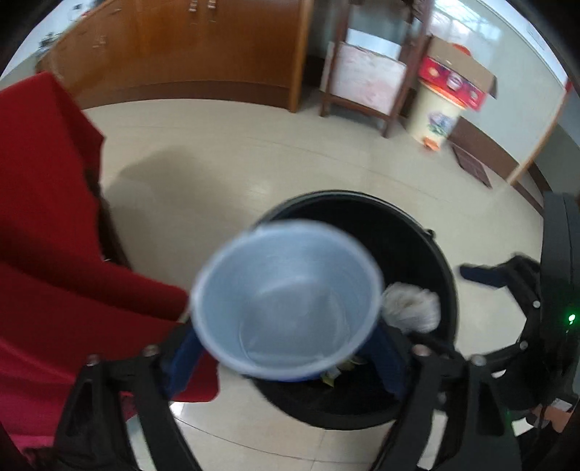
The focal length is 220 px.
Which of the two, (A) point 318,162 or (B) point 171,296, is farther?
(A) point 318,162

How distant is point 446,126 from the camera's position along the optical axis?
27.15 inches

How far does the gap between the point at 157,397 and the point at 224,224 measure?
468 millimetres

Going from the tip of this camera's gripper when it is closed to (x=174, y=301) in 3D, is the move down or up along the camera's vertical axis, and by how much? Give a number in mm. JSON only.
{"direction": "down", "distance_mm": 21}

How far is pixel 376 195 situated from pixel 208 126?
0.638m

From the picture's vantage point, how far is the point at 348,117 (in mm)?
835

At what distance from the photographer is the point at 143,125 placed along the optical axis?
71.9cm

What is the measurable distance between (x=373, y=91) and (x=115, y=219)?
3.215 ft

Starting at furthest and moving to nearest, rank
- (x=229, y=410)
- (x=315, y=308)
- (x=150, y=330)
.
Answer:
(x=229, y=410)
(x=150, y=330)
(x=315, y=308)

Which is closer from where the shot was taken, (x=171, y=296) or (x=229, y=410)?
(x=171, y=296)

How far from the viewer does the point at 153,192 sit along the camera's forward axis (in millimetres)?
530

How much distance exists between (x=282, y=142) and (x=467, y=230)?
719mm

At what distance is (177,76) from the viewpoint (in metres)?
0.720

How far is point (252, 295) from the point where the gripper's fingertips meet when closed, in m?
0.020

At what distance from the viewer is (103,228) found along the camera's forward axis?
0.343m

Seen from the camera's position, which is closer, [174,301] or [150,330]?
[150,330]

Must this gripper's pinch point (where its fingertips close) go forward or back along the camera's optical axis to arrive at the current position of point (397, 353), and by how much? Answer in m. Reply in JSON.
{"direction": "back", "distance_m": 0.055}

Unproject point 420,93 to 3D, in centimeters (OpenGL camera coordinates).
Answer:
(61.7, 69.7, -68.0)

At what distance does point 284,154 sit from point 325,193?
46.6 cm

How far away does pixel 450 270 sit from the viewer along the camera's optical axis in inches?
8.11

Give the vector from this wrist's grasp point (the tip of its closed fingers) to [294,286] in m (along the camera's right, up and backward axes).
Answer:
(0.007, 0.011, -0.002)

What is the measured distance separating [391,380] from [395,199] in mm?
632

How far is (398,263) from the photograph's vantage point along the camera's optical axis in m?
0.278

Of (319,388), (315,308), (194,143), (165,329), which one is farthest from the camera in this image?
(194,143)

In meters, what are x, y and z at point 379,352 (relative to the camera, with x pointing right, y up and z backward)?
(0.044, -0.048, -0.087)

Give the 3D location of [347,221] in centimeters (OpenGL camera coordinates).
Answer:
(8.1, 3.3, -27.3)

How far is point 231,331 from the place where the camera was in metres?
0.114
